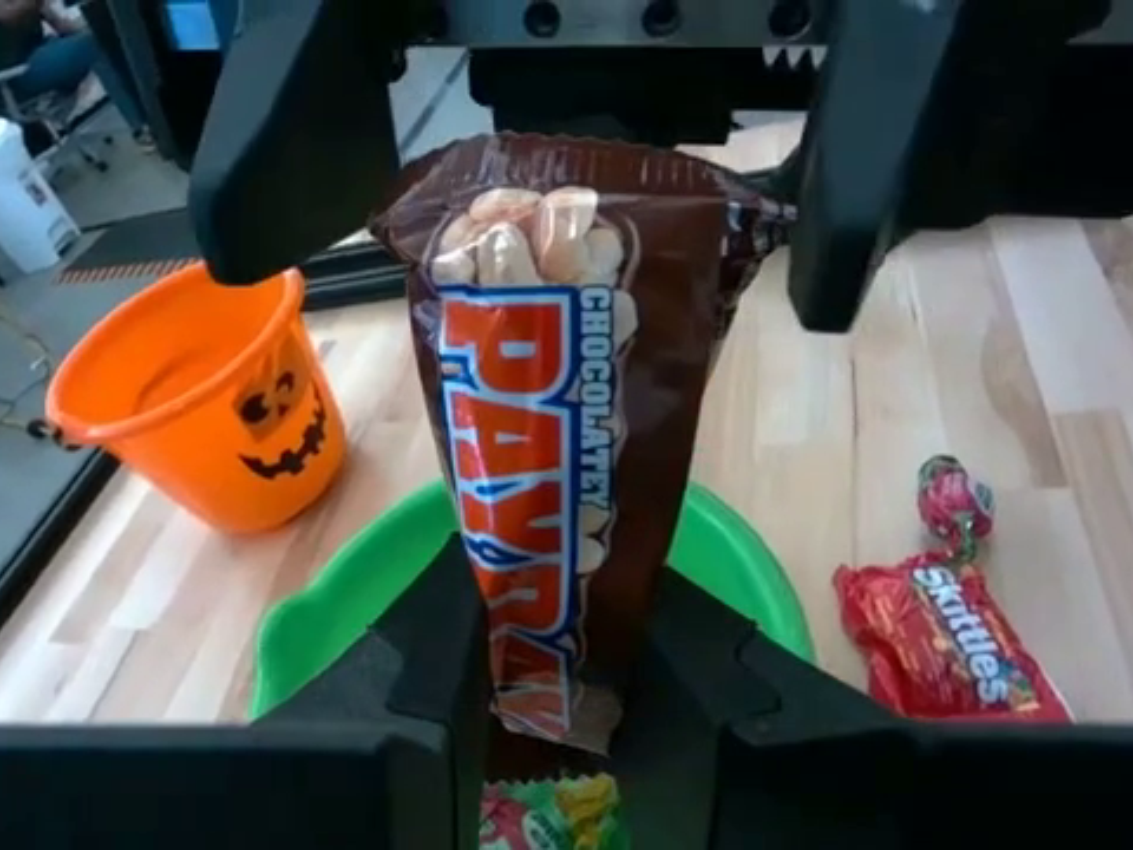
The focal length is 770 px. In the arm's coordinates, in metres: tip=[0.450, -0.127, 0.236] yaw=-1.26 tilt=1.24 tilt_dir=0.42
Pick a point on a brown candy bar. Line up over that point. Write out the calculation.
Brown candy bar: at (536, 402)
Where the gripper would land: (537, 565)
Offset right in the picture ≈ 0.009 m
Offset up in the picture ≈ -0.014 m, ignoring height (the point only appears above the landing spot because of the viewpoint)
Picture right, in the arm's axes = (cos(yaw), sin(yaw)) = (cos(-1.26), sin(-1.26)) = (0.306, -0.952)
Picture up, in the arm's axes = (-sin(yaw), cos(yaw)) = (0.952, 0.306)
Move = offset right * picture right + offset up * picture up = 0.009 * (0.306, -0.952) + (-0.014) * (0.952, 0.306) = (-0.011, -0.013) m
Goal = tip + move = (0.450, -0.127) + (-0.011, -0.013) = (0.439, -0.140) m
Distance to move = sqrt((-0.011)^2 + (-0.013)^2) = 0.017 m
Already lined up (within 0.02 m)? 0.017 < 0.02, so yes
